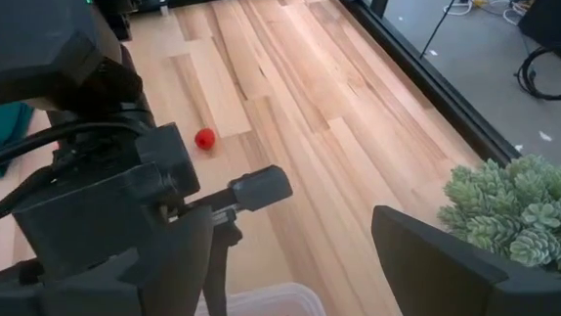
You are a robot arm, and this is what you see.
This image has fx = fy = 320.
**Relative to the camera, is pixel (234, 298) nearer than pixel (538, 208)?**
nope

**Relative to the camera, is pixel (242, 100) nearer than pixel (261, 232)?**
nope

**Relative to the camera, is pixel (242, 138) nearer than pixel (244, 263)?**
nope

